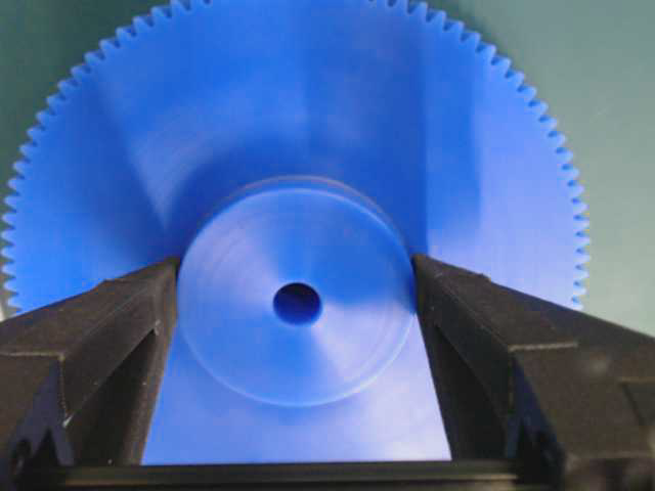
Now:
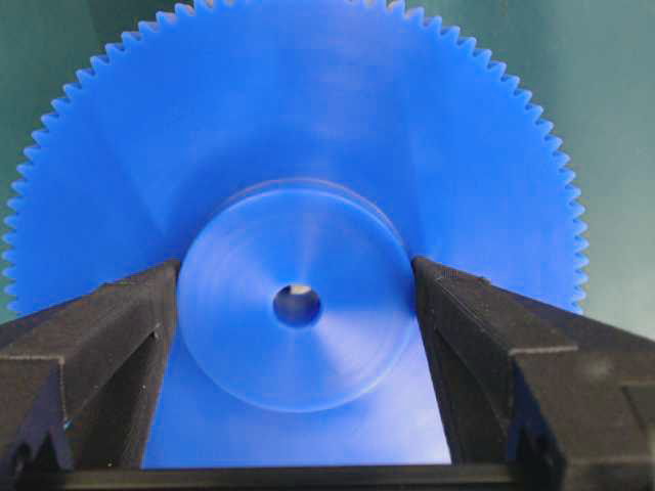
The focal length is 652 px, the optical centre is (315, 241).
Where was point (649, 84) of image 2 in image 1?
out of view
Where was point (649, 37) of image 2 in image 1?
out of view
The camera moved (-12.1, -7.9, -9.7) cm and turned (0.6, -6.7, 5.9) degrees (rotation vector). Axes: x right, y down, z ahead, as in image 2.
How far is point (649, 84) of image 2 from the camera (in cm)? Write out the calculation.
Match in image 1: out of view, so can't triangulate
Depth by eye ≈ 22.7 cm
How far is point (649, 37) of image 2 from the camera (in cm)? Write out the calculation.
Match in image 1: out of view, so can't triangulate
Depth by eye ≈ 22.2 cm
